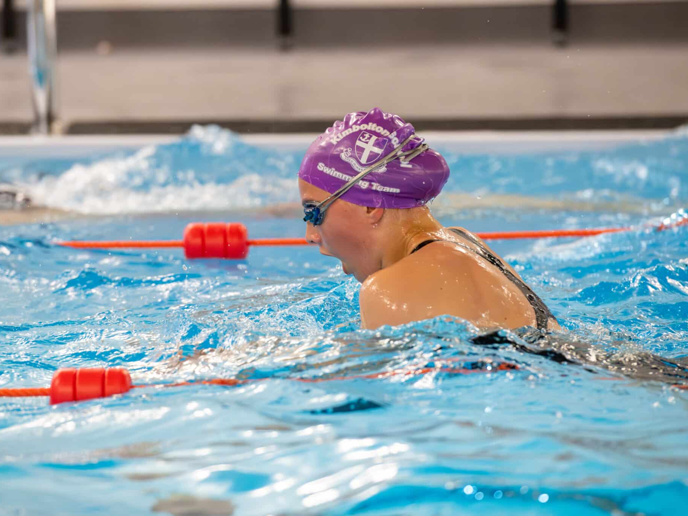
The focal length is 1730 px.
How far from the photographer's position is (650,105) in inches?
850

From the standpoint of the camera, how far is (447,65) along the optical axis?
2383 cm

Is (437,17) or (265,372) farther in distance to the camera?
(437,17)

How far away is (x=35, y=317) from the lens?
7.64 metres

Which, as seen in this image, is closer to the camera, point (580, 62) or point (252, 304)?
point (252, 304)

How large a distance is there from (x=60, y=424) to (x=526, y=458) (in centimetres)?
151

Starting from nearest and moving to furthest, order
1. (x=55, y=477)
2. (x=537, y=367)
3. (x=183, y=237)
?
1. (x=55, y=477)
2. (x=537, y=367)
3. (x=183, y=237)

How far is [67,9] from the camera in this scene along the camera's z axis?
81.6 feet

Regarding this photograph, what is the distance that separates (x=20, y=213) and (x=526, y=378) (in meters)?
7.98

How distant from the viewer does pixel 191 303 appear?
7.90 metres

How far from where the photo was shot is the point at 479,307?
5.11m

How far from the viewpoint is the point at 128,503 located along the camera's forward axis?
3.83m

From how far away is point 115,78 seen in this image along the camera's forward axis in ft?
77.5

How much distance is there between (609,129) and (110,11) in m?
8.54

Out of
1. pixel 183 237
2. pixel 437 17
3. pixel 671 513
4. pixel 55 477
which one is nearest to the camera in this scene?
pixel 671 513

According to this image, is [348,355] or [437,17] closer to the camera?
[348,355]

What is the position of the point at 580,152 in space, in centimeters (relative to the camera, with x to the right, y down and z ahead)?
(229, -102, 1672)

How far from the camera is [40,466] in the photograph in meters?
4.28

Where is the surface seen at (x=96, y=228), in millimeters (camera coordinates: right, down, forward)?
(-1683, -198, 11773)

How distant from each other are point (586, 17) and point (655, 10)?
97 cm

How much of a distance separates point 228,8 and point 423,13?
9.17 feet

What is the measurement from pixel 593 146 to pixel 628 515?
1369 centimetres

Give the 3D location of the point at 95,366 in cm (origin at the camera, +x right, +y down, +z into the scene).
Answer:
(-88, 38, 614)
